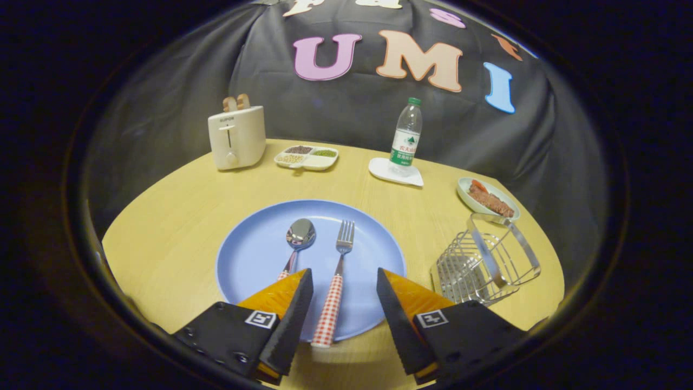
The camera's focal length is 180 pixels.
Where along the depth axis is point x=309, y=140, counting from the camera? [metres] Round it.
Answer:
Around 0.70 m.
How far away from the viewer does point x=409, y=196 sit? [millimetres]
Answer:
Its depth is about 352 mm.
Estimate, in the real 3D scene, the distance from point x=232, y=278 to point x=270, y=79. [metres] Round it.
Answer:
~0.84 m
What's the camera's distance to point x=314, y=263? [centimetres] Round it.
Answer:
19 cm.
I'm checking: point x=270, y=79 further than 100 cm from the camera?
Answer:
No
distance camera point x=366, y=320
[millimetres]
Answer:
I'd say 127 mm.
